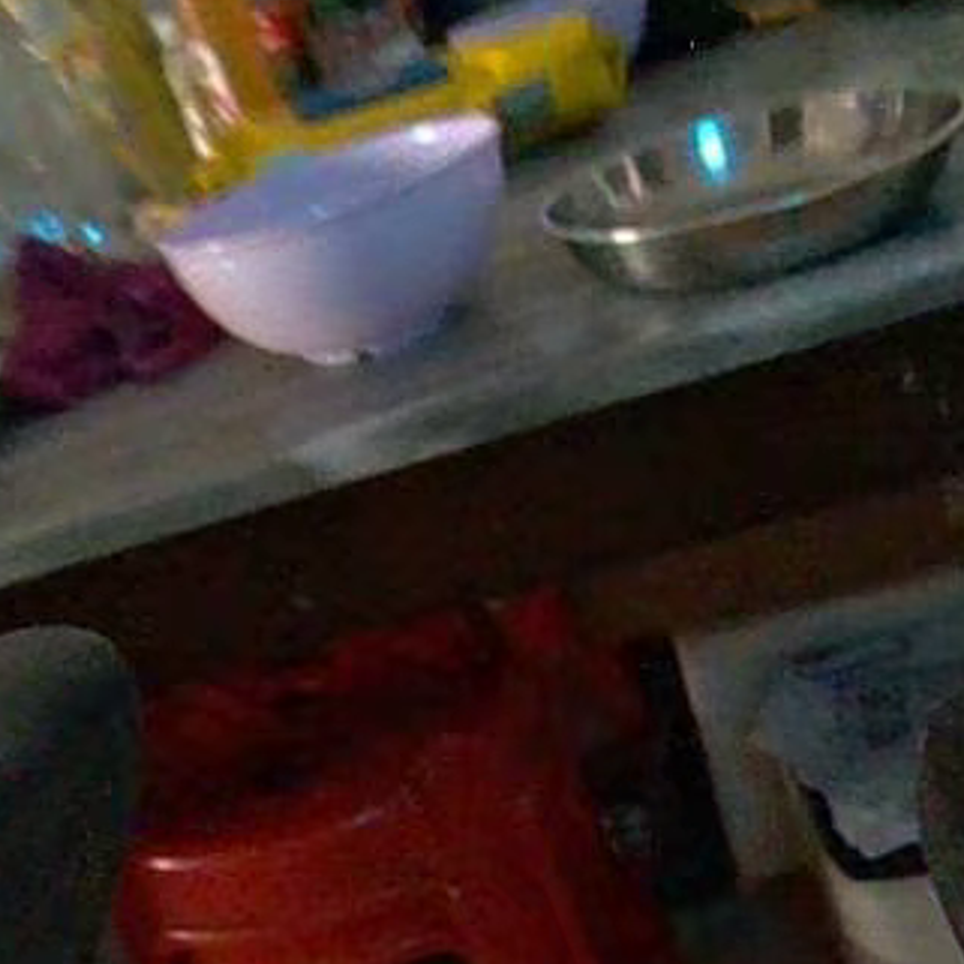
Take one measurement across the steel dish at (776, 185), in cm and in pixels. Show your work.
Physical span ~ 12.5 cm
Edge pixels: (563, 239), (951, 142)
Span in pixels = sqrt((951 - 563)**2 + (239 - 142)**2) = 400 px
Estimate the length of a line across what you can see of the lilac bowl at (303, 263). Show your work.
Physical span ~ 11.5 cm
Edge pixels: (193, 293), (495, 213)
Span in pixels = sqrt((495 - 193)**2 + (293 - 213)**2) = 312 px
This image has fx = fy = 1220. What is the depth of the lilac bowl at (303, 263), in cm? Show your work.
Distance = focal length * physical span / span in pixels = 1220 * 11.5 / 312 = 45.0 cm
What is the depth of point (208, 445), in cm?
44.8
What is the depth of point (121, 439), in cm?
48.8
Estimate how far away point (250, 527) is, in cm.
44.2
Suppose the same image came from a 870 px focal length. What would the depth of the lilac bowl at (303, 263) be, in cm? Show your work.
Distance = focal length * physical span / span in pixels = 870 * 11.5 / 312 = 32.1 cm
